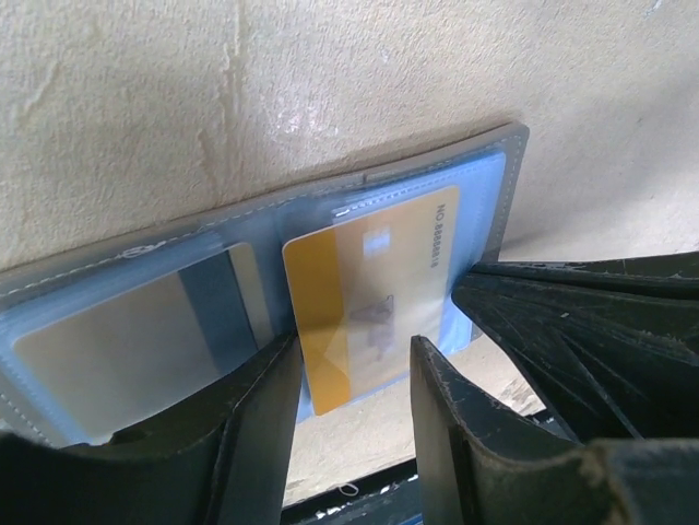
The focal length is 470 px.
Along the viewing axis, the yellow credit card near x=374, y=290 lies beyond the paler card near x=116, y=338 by 1 inch.
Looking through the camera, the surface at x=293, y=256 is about 5 inches away.
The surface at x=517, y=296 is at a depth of 6 inches.
